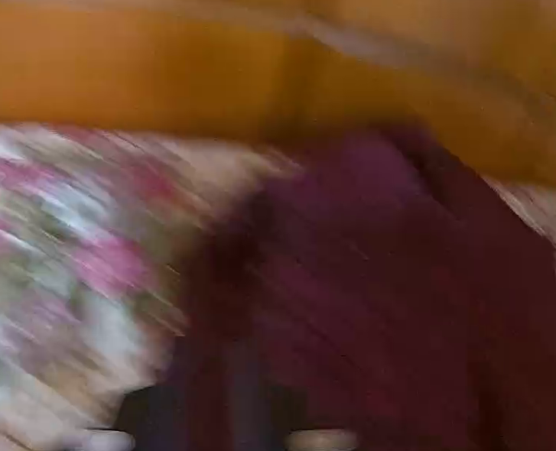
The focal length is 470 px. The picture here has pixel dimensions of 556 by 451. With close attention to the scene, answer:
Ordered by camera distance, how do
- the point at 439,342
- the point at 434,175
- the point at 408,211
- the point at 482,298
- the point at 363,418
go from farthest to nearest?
1. the point at 434,175
2. the point at 408,211
3. the point at 482,298
4. the point at 439,342
5. the point at 363,418

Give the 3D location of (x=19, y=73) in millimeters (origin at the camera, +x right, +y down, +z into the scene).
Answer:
(-242, -148, 384)

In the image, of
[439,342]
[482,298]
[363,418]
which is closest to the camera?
[363,418]

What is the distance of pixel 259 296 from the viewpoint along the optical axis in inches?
10.72

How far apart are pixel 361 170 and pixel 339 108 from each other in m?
0.124

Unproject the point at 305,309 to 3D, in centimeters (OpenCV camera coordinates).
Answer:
(1.7, 4.9, 27.3)

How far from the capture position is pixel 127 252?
29.0cm

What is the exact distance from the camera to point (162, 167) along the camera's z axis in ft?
1.247

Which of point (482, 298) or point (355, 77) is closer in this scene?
point (482, 298)

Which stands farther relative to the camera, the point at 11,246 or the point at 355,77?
the point at 355,77

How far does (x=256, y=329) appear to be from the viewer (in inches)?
10.06

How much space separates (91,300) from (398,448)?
189 millimetres

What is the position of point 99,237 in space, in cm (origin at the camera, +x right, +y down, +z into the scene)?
(-11.6, 0.8, 29.1)

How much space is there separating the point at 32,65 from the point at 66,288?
0.253 meters

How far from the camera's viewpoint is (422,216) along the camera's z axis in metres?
0.383

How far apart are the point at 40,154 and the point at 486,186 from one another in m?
0.429

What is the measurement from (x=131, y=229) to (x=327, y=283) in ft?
0.439

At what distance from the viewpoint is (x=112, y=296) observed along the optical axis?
10.31 inches

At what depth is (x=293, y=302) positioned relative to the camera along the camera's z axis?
273 mm

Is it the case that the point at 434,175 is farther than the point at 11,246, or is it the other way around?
the point at 434,175

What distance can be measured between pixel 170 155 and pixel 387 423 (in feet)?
0.934

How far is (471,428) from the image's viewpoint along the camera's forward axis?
9.39 inches

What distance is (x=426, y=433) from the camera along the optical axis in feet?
0.754
